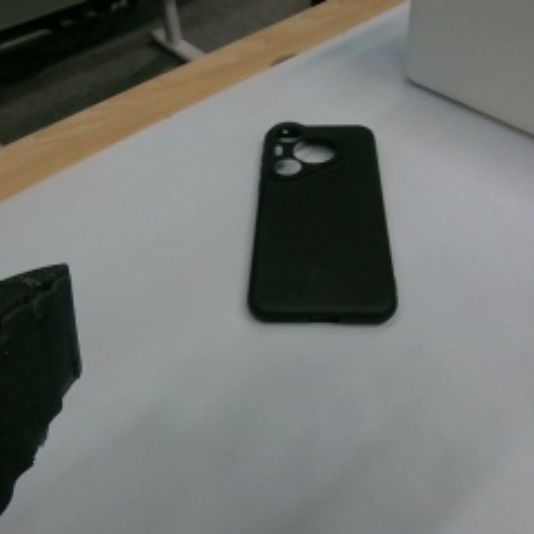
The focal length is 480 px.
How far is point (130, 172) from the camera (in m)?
0.335
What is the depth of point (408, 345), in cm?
23.6
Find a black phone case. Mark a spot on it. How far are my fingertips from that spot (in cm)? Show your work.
Where the fingertips would meet: pixel (313, 295), depth ~ 11.2 cm
Black phone case: pixel (323, 268), depth ~ 25.9 cm
Forward = object depth - fingertip depth = 25.9 - 11.2 = 14.7 cm
Right of the fingertips ~ 1.9 cm
Down from the fingertips ~ -0.6 cm
Distance = sqrt(forward**2 + right**2 + down**2) = sqrt(14.7**2 + 1.9**2 + (-0.6)**2) = 14.8 cm
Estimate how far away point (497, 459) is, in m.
0.199
